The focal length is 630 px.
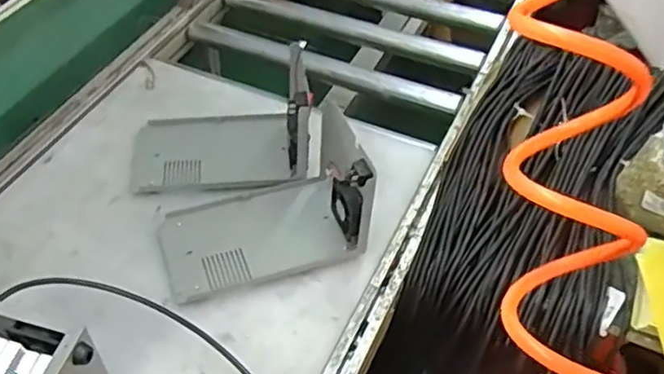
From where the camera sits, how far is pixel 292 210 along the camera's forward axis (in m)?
0.953

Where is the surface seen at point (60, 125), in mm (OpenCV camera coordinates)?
(-476, -107, 1065)

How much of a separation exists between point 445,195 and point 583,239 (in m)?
0.202

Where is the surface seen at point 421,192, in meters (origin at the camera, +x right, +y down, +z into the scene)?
(0.137, 0.011, 1.006)

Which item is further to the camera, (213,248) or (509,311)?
(213,248)

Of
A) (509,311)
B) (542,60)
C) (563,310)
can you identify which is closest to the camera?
(509,311)

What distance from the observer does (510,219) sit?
3.129 ft

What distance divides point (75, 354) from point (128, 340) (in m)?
0.180

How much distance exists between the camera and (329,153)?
92.0cm

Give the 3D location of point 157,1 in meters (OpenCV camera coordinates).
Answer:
(-0.368, -0.386, 1.302)

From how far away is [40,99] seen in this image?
1.083 meters

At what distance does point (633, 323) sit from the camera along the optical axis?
87.2 centimetres

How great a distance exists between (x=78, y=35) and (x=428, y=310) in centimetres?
89.2

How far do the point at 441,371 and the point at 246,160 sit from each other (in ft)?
1.468

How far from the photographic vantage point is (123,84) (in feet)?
3.800

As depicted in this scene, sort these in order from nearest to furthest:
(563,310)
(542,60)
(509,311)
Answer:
(509,311) < (563,310) < (542,60)

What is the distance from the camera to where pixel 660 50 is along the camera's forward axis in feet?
5.439

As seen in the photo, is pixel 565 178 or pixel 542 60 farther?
pixel 542 60

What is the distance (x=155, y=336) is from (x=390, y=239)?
1.198ft

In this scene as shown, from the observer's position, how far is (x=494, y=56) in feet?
4.165

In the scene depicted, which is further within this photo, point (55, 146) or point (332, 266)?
point (55, 146)

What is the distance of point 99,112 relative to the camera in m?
1.089

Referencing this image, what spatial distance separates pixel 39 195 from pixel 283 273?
0.404m
